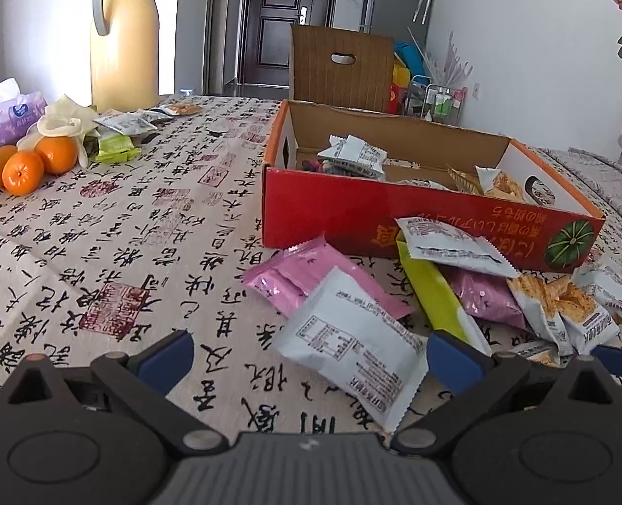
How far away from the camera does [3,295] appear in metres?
0.201

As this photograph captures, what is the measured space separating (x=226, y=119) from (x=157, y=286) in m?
0.416

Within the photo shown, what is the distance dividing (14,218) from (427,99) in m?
2.118

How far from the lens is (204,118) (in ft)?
1.867

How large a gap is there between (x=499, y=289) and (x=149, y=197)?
12.52 inches

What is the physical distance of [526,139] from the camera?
1.305 m

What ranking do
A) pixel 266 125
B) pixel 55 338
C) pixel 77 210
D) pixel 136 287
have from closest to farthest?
1. pixel 55 338
2. pixel 136 287
3. pixel 77 210
4. pixel 266 125

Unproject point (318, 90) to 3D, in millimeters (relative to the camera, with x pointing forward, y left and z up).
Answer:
(1164, -24, 550)

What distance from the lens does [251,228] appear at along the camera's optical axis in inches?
12.22

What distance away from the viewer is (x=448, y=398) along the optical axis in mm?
190

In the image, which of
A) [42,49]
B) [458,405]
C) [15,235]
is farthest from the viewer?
[42,49]

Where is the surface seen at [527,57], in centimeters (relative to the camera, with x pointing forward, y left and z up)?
(123.7, -95.4, 85.4)

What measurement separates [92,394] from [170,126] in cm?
53.0

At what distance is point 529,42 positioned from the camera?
47.41 inches

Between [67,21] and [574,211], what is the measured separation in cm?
336.2

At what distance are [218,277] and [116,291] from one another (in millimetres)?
75

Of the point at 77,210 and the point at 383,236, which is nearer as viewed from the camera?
the point at 383,236

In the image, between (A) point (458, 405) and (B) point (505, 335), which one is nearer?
(A) point (458, 405)

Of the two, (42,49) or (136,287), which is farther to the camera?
(42,49)

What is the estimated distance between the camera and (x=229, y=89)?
12.729 feet

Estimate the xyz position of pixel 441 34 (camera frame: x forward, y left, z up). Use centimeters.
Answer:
(227.0, -98.1, 162.9)

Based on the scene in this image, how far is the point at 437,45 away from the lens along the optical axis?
2365 millimetres

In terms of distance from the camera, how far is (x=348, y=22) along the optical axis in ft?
12.945
